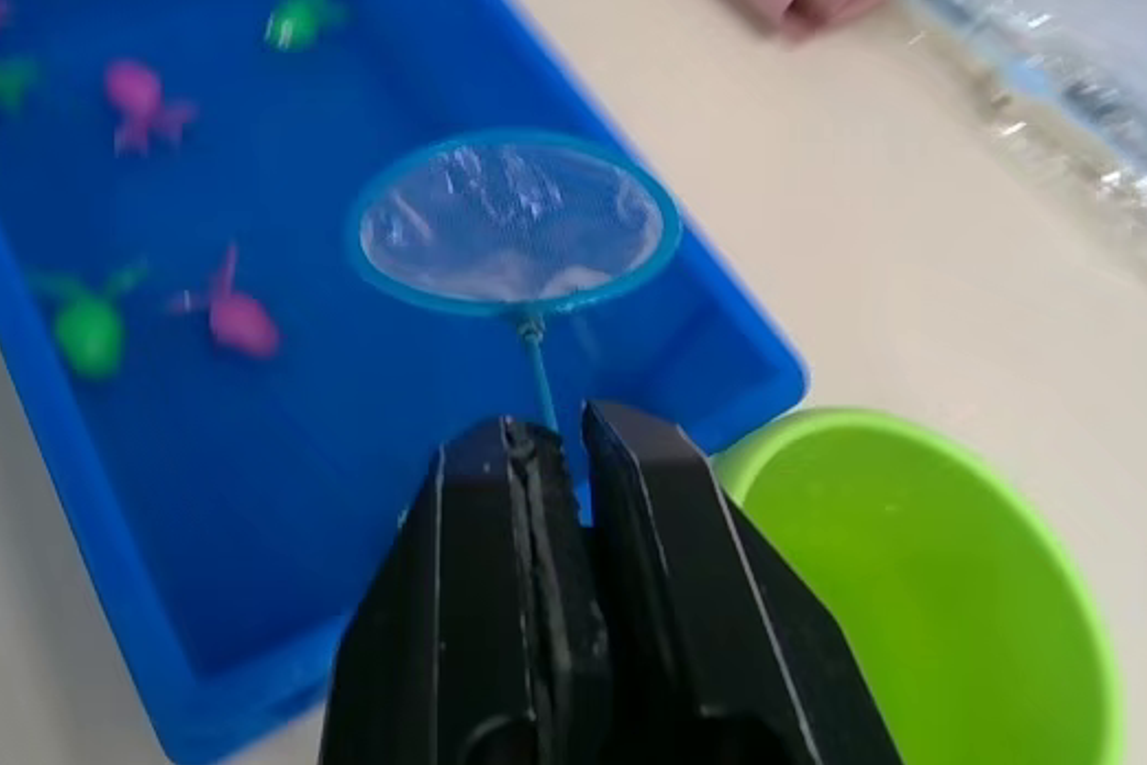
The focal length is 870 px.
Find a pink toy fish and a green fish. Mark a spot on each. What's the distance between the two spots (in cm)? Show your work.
Pink toy fish: pixel (242, 326), depth ≈ 26.9 cm
Green fish: pixel (310, 12), depth ≈ 35.7 cm
Gap across the image ≈ 13.5 cm
Depth gap = 35.7 − 26.9 = 8.8 cm
Distance = √(gap across the image² + depth gap²) = √(13.5² + 8.8²) = 16.1 cm
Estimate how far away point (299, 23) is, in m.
0.352
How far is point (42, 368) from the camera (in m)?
0.192
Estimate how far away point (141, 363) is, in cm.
26.0
